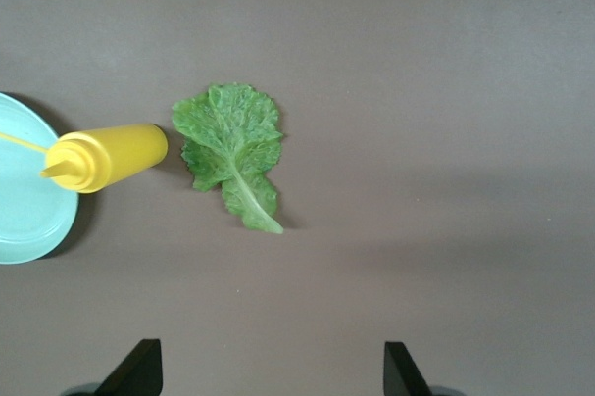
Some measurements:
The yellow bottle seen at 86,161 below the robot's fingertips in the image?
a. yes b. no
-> b. no
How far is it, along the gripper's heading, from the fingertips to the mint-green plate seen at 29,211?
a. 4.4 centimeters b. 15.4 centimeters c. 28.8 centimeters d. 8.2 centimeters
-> c. 28.8 centimeters
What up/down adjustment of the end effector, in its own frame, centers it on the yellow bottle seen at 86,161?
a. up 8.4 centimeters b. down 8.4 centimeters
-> a. up 8.4 centimeters
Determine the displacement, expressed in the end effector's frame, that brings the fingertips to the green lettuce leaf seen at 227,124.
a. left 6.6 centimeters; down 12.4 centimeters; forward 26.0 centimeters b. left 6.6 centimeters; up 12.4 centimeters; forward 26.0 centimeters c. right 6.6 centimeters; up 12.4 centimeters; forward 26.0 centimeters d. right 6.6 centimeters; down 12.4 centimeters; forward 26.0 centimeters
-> b. left 6.6 centimeters; up 12.4 centimeters; forward 26.0 centimeters
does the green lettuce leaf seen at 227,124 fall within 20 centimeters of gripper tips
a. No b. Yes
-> a. No
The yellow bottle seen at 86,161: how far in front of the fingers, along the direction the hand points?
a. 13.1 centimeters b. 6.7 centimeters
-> a. 13.1 centimeters
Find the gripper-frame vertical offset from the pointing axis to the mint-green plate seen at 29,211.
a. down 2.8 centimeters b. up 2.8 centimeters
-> b. up 2.8 centimeters
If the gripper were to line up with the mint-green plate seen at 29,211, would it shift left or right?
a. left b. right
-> a. left
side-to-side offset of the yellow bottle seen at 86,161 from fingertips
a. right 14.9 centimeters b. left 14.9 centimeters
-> b. left 14.9 centimeters
